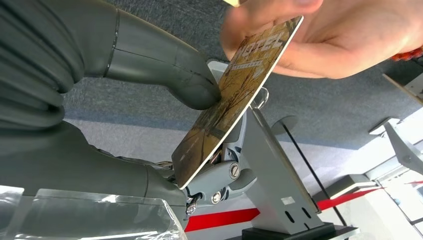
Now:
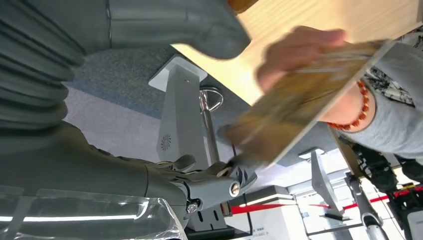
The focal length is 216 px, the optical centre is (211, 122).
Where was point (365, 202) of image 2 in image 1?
out of view
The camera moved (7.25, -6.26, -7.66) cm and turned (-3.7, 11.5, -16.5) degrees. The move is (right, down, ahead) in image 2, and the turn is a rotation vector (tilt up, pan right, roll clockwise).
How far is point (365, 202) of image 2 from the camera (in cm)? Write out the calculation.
Match in image 1: out of view, so can't triangulate
Depth ≈ 154.1 cm
